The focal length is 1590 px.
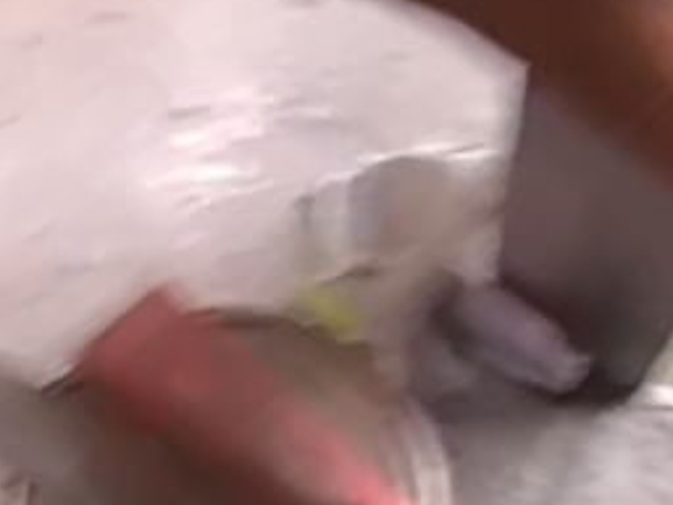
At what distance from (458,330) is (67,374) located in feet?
0.896

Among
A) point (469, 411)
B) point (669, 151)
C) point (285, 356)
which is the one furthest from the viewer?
point (469, 411)

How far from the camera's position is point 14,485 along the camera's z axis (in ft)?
1.961

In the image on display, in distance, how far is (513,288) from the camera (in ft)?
2.514

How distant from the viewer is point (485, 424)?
80.1cm

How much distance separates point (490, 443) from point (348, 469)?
24.7 cm

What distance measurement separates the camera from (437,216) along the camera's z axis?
0.842 metres

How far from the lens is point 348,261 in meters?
0.854

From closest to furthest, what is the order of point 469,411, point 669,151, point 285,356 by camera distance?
point 669,151
point 285,356
point 469,411

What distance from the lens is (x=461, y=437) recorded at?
2.625 ft

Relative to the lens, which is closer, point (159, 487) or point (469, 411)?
point (159, 487)

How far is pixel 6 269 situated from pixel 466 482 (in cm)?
26.9

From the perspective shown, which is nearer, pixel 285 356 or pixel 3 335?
pixel 285 356

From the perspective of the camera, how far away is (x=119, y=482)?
0.602m

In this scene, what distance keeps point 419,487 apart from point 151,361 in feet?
0.357

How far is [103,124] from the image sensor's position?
877mm

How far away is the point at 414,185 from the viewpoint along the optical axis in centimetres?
85.2

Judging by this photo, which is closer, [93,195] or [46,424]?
[46,424]

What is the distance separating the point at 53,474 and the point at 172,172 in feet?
0.989

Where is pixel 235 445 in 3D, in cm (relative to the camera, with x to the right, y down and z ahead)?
(-3.6, 6.9, 57.1)

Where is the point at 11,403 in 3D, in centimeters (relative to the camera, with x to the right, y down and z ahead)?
(-12.1, 5.7, 60.2)

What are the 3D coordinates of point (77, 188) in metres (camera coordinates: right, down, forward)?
(-0.139, -0.035, 0.868)

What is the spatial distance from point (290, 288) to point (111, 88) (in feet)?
0.487
